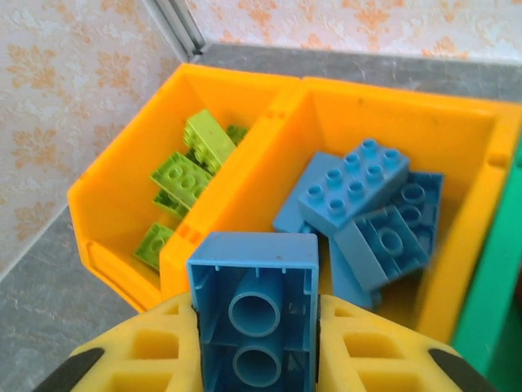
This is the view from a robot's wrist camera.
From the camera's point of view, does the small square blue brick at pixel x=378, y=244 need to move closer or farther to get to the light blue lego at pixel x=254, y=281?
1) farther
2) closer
2
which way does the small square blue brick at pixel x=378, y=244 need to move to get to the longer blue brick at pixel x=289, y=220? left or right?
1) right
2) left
2
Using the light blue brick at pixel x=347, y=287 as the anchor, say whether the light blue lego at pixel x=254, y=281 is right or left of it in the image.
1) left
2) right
1
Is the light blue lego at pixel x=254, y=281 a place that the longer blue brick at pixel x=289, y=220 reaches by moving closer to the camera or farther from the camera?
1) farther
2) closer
2
